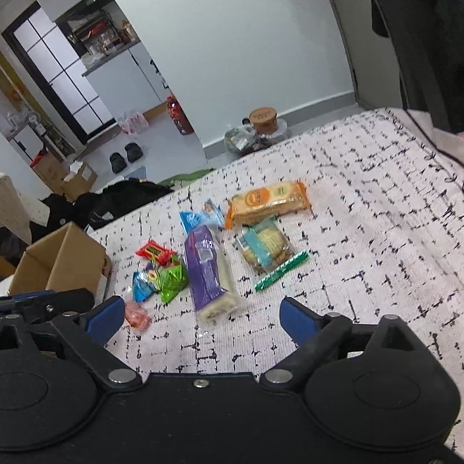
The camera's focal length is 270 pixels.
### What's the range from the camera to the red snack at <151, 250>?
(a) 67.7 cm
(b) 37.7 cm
b

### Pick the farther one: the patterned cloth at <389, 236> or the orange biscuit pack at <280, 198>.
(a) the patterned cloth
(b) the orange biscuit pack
b

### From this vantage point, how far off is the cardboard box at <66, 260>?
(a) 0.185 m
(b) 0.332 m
b

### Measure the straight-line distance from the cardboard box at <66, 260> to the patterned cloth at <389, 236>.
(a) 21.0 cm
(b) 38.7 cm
b

